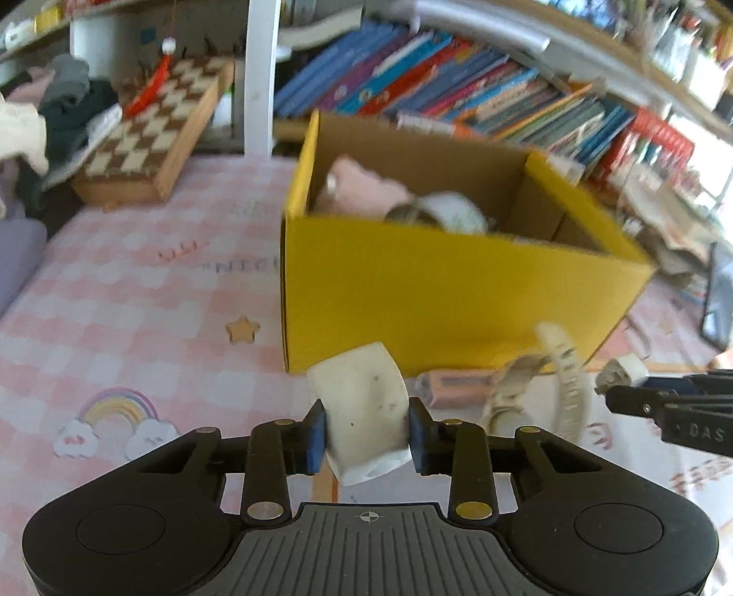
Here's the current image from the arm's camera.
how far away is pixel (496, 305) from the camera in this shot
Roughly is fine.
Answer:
8 in, roughly.
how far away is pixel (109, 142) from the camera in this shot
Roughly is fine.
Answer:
14 in, roughly.
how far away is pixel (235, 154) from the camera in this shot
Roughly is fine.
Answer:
21 in, roughly.
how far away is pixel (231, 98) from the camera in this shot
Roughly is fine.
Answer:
19 in, roughly.
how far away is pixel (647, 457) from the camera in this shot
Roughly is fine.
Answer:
8 in, roughly.
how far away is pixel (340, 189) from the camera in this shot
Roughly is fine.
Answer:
11 in, roughly.
